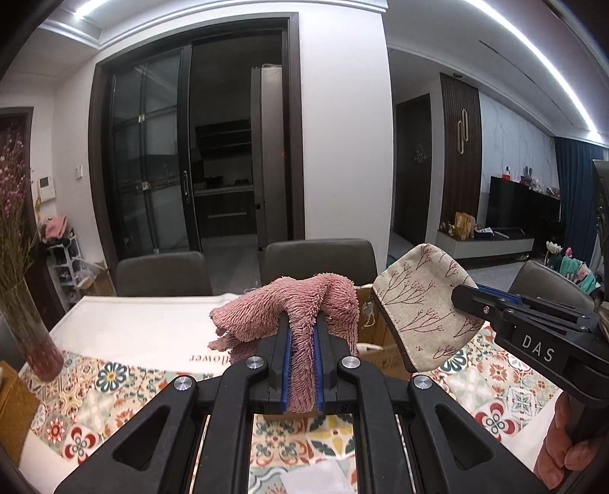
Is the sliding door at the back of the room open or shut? The sliding door is partly open.
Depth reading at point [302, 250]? Maybe 0.745 m.
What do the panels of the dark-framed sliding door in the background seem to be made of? Glass
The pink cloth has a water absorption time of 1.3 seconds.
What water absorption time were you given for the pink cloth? 1.3 seconds
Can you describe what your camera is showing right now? A black gripper holds a fluffy pink cloth above a dining table with a patterned runner, while a second hand-held gripper on the right holds a pale piece of fabric with a red branch print, with a living area and a dark-framed glass doorway behind.
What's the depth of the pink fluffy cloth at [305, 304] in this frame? It's roughly 0.115 m from the lens.
